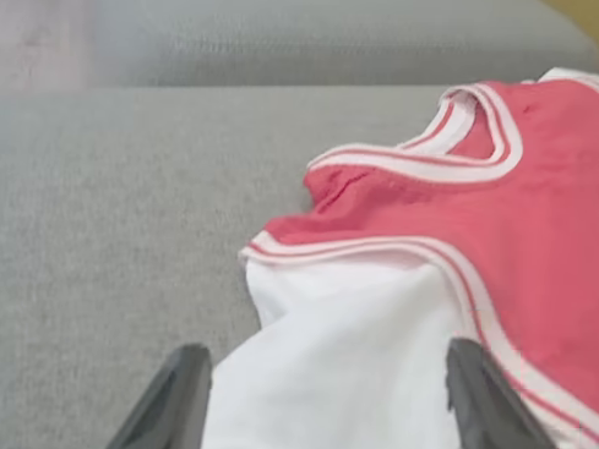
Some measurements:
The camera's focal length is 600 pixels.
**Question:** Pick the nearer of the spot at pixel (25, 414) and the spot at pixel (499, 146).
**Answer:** The spot at pixel (25, 414)

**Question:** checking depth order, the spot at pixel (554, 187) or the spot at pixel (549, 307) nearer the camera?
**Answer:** The spot at pixel (549, 307)

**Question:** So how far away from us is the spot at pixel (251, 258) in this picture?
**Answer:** Around 21.4 centimetres

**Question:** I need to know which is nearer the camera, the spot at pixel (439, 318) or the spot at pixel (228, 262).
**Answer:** The spot at pixel (439, 318)

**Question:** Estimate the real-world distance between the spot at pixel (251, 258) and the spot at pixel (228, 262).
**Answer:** Around 1.5 centimetres

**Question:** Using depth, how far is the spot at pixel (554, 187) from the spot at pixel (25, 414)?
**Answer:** Around 22.4 centimetres

